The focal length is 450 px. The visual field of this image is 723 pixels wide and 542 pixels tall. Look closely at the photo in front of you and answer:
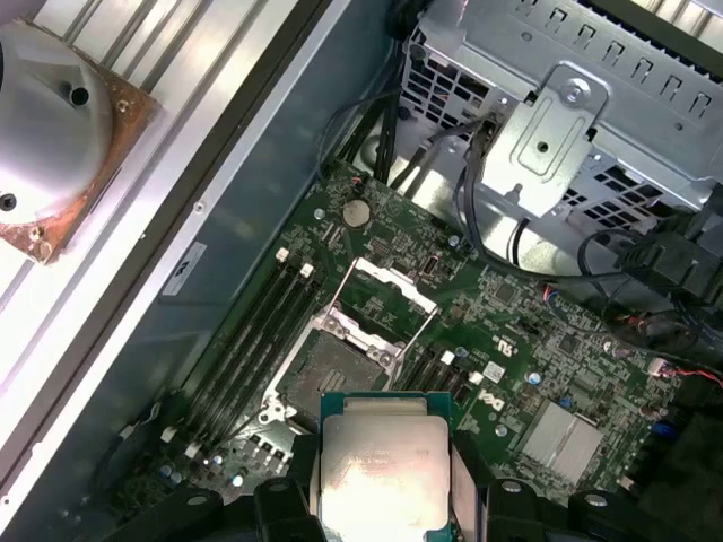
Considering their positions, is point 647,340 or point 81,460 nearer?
point 81,460

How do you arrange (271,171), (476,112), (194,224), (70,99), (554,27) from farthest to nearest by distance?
1. (70,99)
2. (476,112)
3. (554,27)
4. (271,171)
5. (194,224)

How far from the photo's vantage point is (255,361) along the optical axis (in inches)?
12.66

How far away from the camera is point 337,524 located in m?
0.15

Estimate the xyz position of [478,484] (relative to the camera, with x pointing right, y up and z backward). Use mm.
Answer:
(31, -54, -115)

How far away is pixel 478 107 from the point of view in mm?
286

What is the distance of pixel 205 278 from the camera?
248 mm

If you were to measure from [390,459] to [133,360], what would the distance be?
14.8 cm

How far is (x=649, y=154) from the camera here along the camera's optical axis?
25.1 centimetres

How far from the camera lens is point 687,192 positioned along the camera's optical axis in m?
0.25

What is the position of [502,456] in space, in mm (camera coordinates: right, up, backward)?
(102, -129, -318)

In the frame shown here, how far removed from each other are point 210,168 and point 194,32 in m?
0.25

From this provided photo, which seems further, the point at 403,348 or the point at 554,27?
the point at 403,348

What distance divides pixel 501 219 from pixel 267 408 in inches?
8.83

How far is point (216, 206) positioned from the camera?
0.605 ft

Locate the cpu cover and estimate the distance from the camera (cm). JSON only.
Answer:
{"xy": [384, 296], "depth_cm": 32.7}

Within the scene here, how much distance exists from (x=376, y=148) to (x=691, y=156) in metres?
0.20

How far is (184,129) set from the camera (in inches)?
14.05
